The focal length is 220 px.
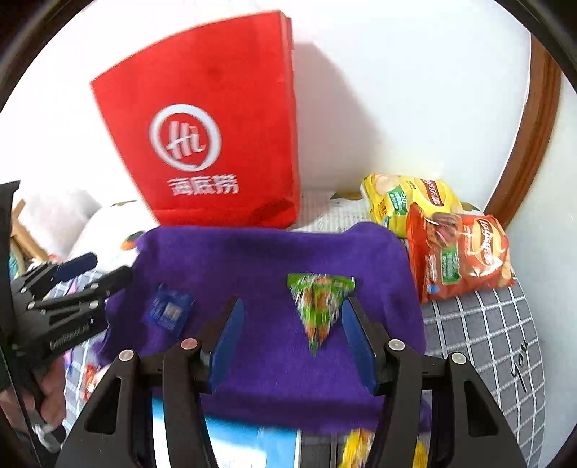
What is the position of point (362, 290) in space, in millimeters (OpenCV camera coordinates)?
(78, 51, 236)

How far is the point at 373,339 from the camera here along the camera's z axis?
0.242 feet

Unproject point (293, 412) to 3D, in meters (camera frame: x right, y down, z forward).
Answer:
(0.000, 0.154, 0.162)

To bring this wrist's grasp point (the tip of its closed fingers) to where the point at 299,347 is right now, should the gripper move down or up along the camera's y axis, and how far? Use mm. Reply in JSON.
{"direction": "down", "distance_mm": 66}

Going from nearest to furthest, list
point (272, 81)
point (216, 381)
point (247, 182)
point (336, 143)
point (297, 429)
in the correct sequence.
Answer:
1. point (216, 381)
2. point (297, 429)
3. point (272, 81)
4. point (247, 182)
5. point (336, 143)

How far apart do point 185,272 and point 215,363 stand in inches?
8.78

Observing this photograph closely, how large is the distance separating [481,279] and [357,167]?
26.2cm

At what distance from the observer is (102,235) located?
0.331m

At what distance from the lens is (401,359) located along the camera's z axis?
0.062m

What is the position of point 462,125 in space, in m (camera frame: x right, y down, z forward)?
(0.294, -0.208, 0.258)

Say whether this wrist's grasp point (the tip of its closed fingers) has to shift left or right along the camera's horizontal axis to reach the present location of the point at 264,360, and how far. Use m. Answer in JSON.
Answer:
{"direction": "left", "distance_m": 0.029}

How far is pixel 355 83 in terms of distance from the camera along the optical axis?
241 mm

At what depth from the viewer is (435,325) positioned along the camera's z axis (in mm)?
204

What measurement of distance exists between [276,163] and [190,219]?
0.502ft

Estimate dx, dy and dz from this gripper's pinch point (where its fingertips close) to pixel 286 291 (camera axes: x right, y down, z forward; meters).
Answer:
(-0.008, 0.015, 0.114)

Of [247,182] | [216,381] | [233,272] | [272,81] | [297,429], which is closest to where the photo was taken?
[216,381]

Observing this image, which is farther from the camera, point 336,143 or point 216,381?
point 336,143

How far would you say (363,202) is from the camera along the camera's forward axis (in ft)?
1.134

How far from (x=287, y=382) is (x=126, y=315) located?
0.203m

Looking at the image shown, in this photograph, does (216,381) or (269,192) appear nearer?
(216,381)

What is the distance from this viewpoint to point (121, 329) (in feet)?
0.618

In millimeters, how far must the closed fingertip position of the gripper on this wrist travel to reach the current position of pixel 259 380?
115

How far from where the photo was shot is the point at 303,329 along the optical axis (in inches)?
8.55

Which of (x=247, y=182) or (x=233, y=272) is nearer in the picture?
(x=247, y=182)

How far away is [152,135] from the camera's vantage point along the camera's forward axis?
0.186 meters

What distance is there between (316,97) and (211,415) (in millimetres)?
379

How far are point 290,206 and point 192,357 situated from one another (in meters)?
0.229
